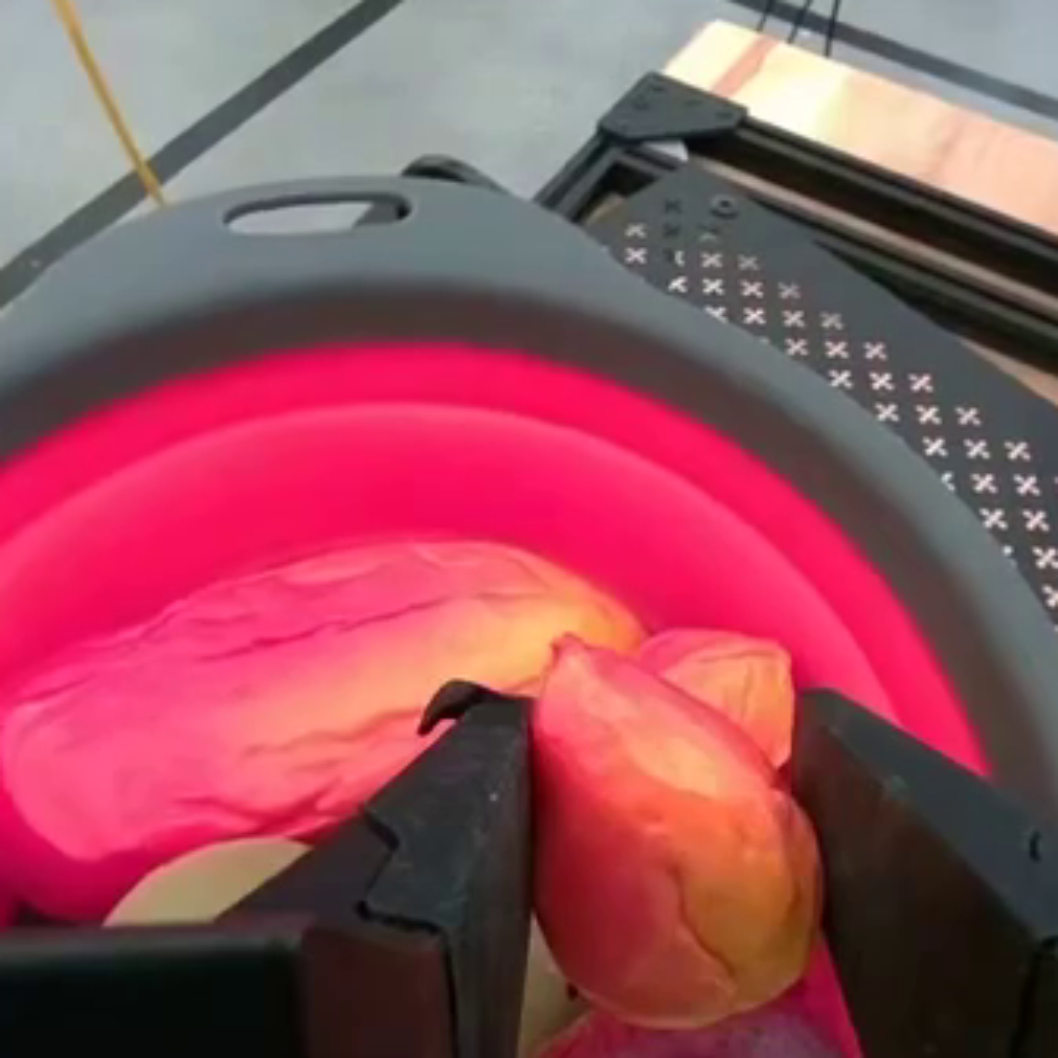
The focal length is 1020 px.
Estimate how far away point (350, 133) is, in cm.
195.6
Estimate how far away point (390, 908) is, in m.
0.062
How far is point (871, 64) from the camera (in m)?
2.169
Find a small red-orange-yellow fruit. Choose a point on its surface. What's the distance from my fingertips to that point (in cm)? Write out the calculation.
Where the fingertips would meet: pixel (667, 725), depth ~ 11.0 cm
Small red-orange-yellow fruit: pixel (679, 871), depth ~ 8.3 cm
Ahead = object depth - fingertip depth = 8.3 - 11.0 = -2.7 cm
Right of the fingertips ~ -0.1 cm
Down from the fingertips ~ 0.7 cm
Distance = sqrt(ahead**2 + right**2 + down**2) = sqrt((-2.7)**2 + (-0.1)**2 + 0.7**2) = 2.8 cm
